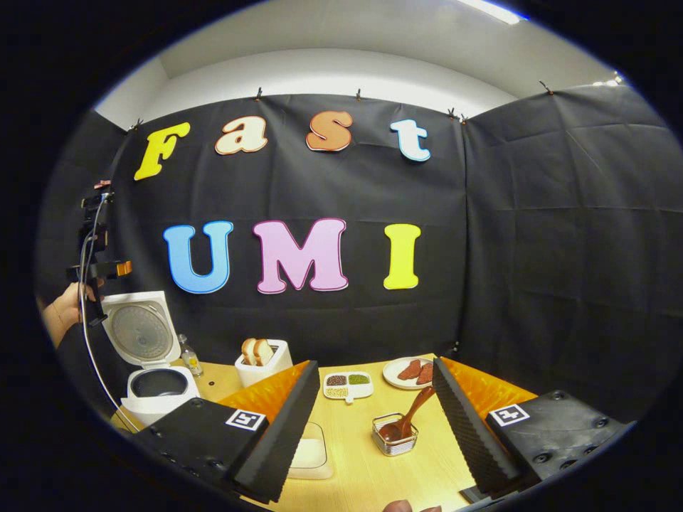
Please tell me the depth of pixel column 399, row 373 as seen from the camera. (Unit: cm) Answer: 66
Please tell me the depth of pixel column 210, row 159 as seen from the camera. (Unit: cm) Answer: 79
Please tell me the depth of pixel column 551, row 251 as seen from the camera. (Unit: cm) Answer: 57
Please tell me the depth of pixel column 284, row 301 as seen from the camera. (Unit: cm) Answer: 85
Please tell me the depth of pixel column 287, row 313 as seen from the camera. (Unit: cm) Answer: 85
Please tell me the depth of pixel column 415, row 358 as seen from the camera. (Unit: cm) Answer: 71
